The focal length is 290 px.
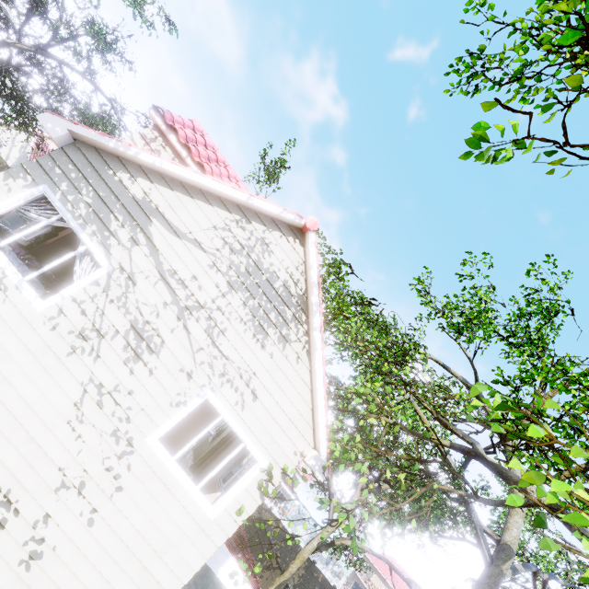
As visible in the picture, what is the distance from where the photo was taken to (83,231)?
5.66 metres

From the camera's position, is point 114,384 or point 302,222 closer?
point 114,384

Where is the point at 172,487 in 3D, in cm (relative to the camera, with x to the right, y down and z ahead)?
(-228, 361, 552)

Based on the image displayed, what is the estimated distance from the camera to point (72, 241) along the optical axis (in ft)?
28.4

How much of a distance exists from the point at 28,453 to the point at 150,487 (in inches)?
81.6

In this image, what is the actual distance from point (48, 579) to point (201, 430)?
13.2ft

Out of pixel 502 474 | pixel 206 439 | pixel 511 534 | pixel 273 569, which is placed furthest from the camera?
pixel 273 569

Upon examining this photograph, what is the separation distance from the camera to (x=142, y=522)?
5293 millimetres

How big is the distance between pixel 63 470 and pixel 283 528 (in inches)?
1024

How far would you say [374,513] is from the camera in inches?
169

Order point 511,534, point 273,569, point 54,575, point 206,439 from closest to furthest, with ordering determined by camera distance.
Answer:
point 54,575, point 206,439, point 511,534, point 273,569

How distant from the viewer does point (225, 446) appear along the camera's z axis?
9539 mm

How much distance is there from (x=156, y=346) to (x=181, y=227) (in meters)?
2.51

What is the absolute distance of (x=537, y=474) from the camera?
5.81ft

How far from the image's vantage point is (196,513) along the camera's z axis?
5.58m

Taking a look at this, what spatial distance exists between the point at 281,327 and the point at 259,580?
1663 cm

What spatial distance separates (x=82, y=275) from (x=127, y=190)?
1930 mm

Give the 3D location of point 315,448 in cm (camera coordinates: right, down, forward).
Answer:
(46, 341, 651)

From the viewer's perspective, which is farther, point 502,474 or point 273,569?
point 273,569

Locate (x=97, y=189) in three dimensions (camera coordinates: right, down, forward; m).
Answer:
(-3.92, -2.09, 5.85)

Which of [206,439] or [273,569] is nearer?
[206,439]

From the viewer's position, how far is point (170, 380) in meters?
5.78

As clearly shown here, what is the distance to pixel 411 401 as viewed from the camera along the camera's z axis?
15.6 meters
